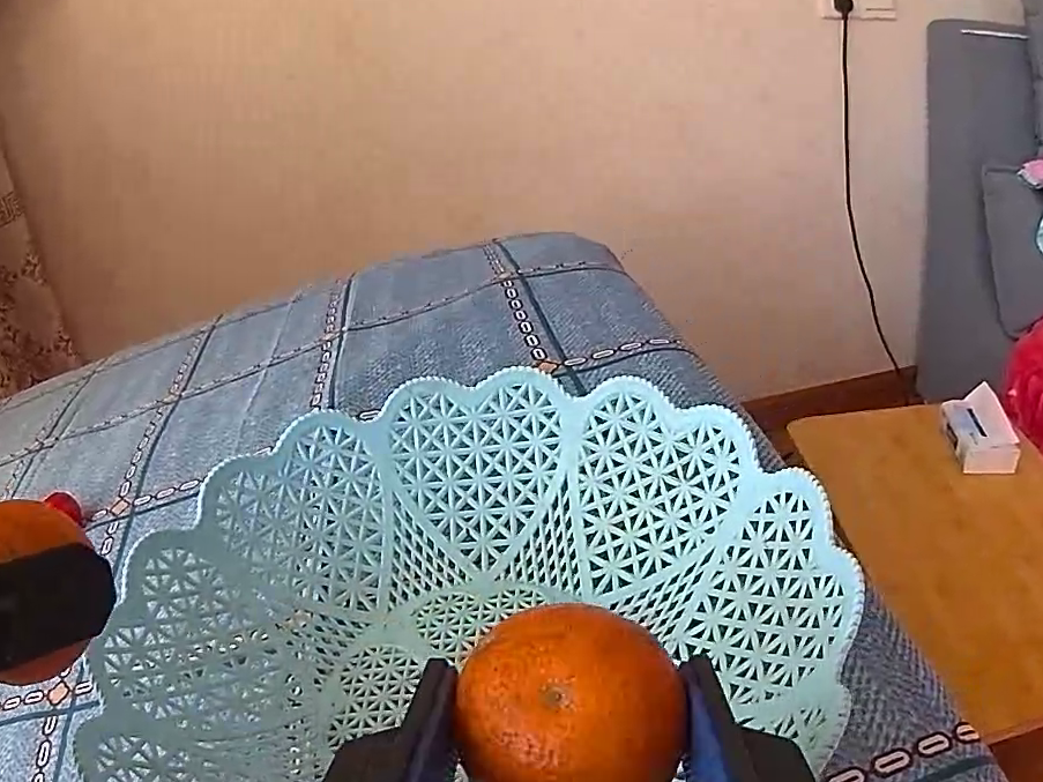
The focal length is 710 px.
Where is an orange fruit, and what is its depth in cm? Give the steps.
Pixel: (565, 700)
Opposite edges: (455, 720), (686, 720)
Size in pixels = 686 - 455 = 231 px
Actual size ~ 3.5 cm
Distance = focal length * actual size / size in pixels = 710 * 3.5 / 231 = 10.8 cm
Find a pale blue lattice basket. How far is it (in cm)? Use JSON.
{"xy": [270, 632], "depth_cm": 22.5}
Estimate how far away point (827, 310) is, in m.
1.401
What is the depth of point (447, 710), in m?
0.105
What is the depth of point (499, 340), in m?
0.399
